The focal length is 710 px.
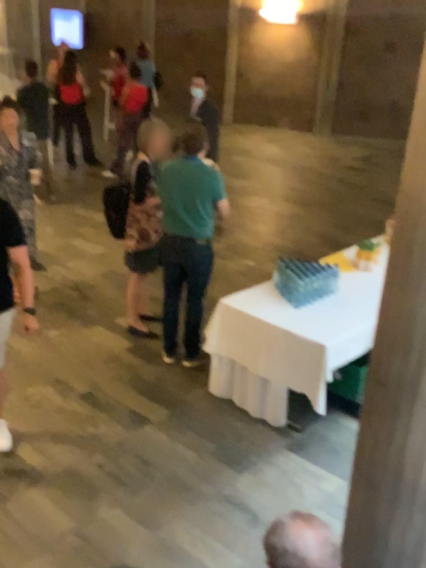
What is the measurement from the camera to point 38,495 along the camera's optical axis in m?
3.80

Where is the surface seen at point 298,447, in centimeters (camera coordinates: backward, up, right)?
(-442, -103, 54)

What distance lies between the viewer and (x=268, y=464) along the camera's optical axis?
4.23m

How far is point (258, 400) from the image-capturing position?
15.3ft

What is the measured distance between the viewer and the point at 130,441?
4.32 meters

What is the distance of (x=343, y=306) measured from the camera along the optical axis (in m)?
4.73

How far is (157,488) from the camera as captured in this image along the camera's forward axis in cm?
394

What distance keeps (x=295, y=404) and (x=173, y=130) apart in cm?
205

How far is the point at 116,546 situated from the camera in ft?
11.5

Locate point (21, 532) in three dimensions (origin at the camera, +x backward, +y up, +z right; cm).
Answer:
(-354, -127, -98)

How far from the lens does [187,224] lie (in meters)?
4.93

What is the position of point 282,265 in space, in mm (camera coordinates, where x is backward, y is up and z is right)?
(-4941, 128, 479)

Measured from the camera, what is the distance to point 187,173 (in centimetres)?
485
